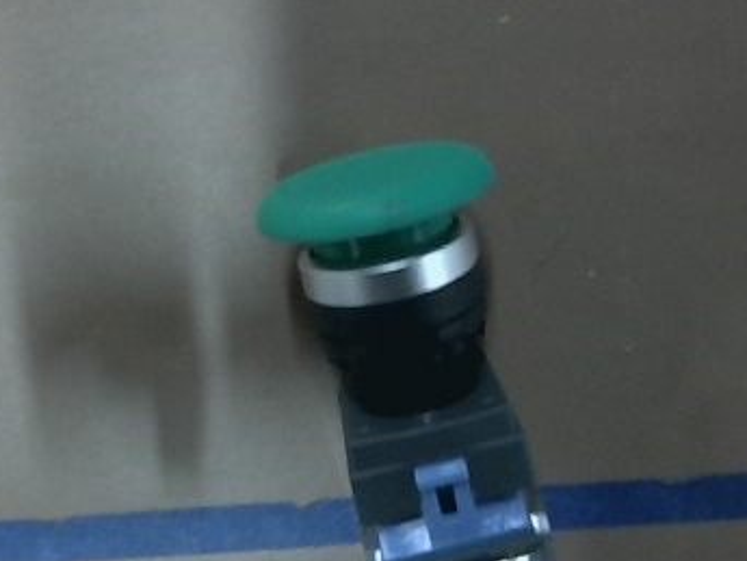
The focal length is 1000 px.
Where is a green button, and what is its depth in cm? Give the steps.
Position in the image: (377, 204)
Endpoints: (262, 231), (492, 179)
Span in the image = sqrt((492 - 262)^2 + (231 - 179)^2) = 236 px
Physical span: about 3.6 cm
Distance from the camera = focal length * physical span / span in the image = 1000 * 3.6 / 236 = 15.3 cm
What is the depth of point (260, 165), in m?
0.185
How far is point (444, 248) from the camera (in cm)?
15.4
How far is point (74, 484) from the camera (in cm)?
19.6
